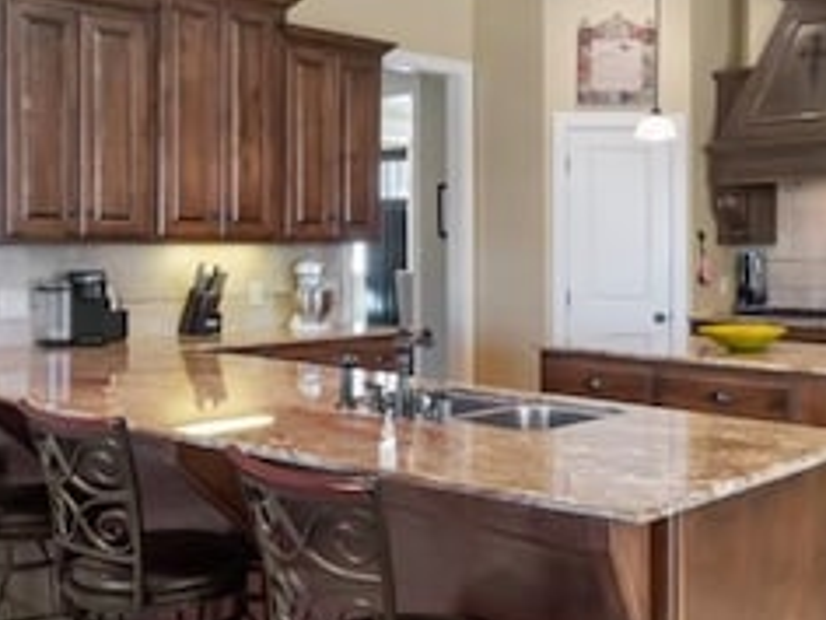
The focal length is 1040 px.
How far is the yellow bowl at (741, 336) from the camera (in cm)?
402.3
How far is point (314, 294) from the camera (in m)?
5.383
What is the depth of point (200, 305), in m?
4.973
